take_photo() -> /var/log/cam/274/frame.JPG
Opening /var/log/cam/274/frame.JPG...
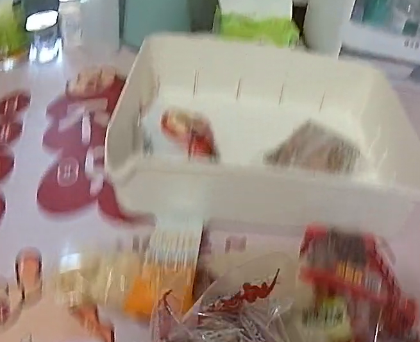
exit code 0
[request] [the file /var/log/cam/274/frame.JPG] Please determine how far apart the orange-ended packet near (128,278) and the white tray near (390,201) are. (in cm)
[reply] ~23.6 cm.
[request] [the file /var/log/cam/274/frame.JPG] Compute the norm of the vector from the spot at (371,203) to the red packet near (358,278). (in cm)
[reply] ~7.0 cm.
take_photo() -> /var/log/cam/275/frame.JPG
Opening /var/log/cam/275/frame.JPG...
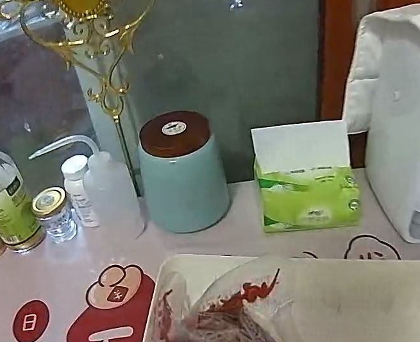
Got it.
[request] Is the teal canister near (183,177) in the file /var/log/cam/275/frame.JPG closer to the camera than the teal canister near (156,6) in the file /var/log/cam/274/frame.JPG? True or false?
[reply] True.
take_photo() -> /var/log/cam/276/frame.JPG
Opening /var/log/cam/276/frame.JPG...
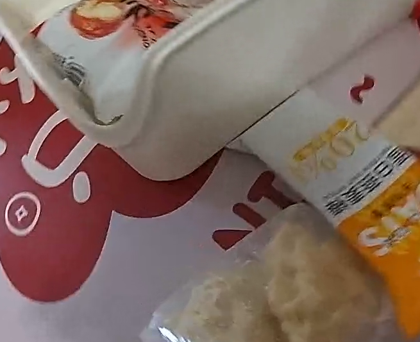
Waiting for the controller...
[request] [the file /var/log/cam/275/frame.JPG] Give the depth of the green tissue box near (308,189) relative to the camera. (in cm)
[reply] ~46.4 cm.
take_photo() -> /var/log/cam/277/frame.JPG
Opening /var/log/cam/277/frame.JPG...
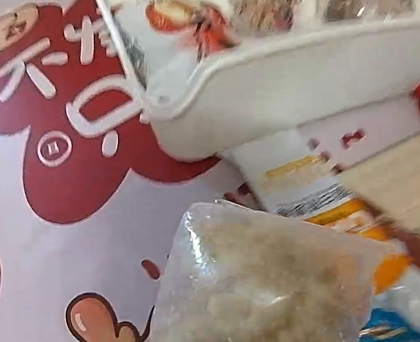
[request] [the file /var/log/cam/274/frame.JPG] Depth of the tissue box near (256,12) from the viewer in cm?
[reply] ~60.3 cm.
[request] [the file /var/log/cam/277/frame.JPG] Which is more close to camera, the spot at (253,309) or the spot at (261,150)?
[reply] The spot at (253,309).
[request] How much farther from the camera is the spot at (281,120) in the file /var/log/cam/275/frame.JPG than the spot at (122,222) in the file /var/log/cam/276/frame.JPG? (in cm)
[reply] 38.4 cm.
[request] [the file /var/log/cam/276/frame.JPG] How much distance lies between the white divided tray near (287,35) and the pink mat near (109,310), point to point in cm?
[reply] ~14.3 cm.
